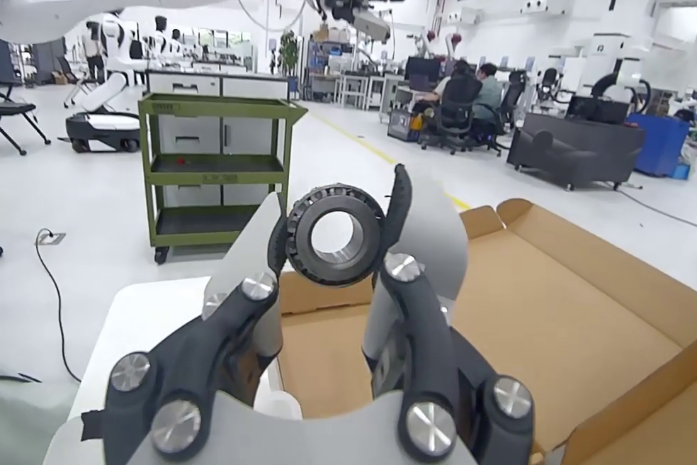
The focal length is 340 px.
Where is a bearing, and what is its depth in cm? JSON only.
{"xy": [334, 273], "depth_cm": 11.8}
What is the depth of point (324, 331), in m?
0.491
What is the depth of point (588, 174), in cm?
339.1
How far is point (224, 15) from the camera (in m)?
5.473
